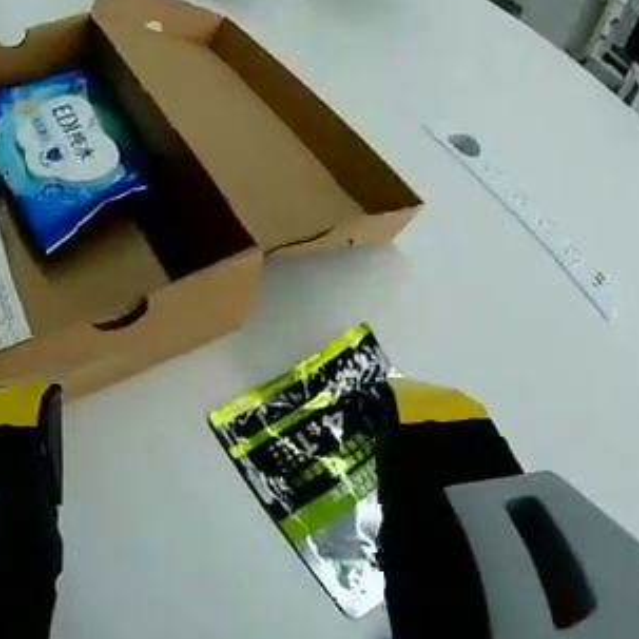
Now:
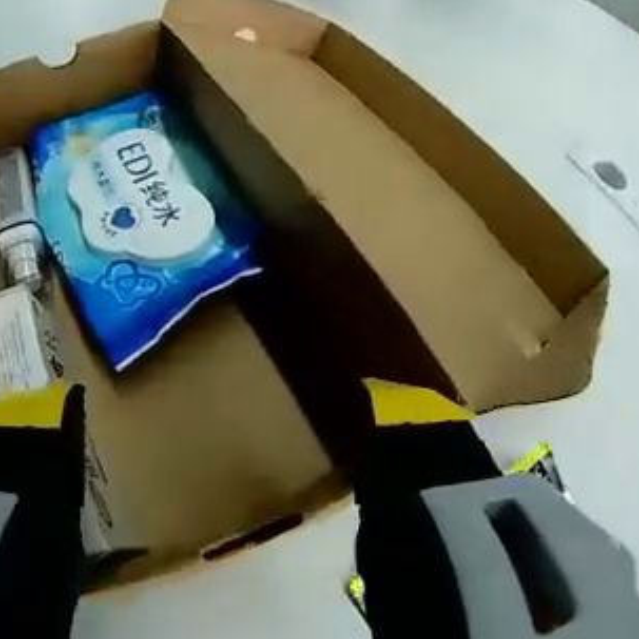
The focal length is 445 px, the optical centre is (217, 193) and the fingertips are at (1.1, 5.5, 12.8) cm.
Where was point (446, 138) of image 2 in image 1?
[299, 104]
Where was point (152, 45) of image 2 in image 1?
[82, 33]
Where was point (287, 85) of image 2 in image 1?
[179, 65]
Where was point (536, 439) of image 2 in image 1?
[354, 316]
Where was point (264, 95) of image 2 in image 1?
[157, 71]
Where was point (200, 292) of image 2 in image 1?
[104, 200]
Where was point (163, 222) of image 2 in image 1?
[82, 157]
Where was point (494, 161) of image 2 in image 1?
[334, 121]
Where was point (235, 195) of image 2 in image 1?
[135, 141]
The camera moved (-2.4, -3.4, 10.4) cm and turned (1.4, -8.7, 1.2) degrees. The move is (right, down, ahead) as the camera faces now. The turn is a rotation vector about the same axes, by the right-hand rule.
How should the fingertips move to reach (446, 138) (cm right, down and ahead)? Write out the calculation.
Match in image 1: (299, 104)
Lens distortion: too large to triangulate
Estimated depth ≈ 27.6 cm
Right of the camera ≈ 15.7 cm
Down from the camera ≈ -3.8 cm
From the fingertips = (right, down, depth) − fingertips = (15.7, -3.8, 27.6) − (1.1, 5.5, 12.8) = (14.6, -9.3, 14.8) cm
Between the fingers? no
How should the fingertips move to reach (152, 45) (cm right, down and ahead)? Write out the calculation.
Match in image 1: (82, 33)
Lens distortion: too large to triangulate
Estimated depth ≈ 30.5 cm
Right of the camera ≈ -4.6 cm
Down from the camera ≈ -10.6 cm
From the fingertips = (right, down, depth) − fingertips = (-4.6, -10.6, 30.5) − (1.1, 5.5, 12.8) = (-5.7, -16.1, 17.7) cm
Between the fingers? no
